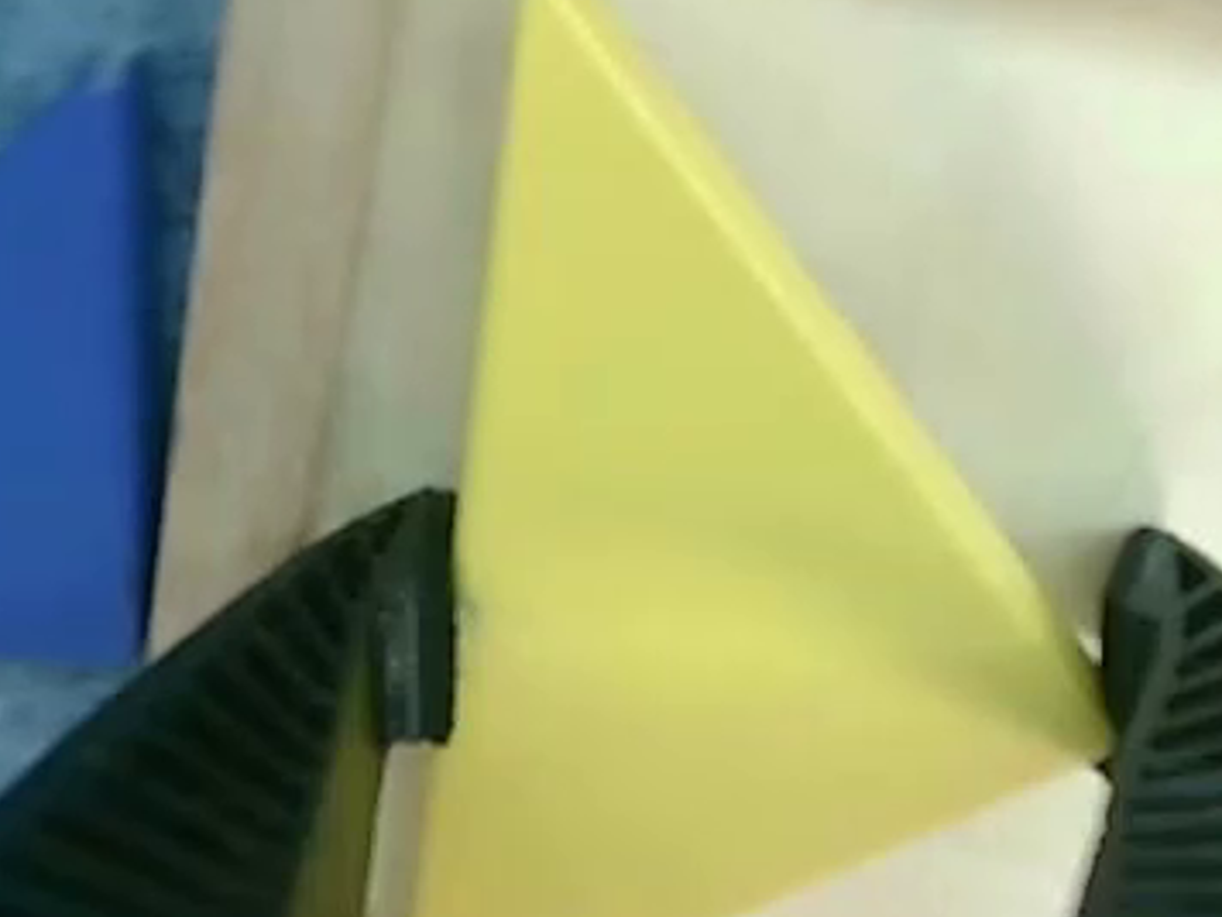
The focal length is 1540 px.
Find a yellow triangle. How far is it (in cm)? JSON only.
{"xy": [756, 647], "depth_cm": 10.9}
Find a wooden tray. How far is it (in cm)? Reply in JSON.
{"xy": [1216, 166], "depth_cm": 10.7}
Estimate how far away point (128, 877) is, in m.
0.084
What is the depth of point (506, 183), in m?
0.099
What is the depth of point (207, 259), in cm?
10.1
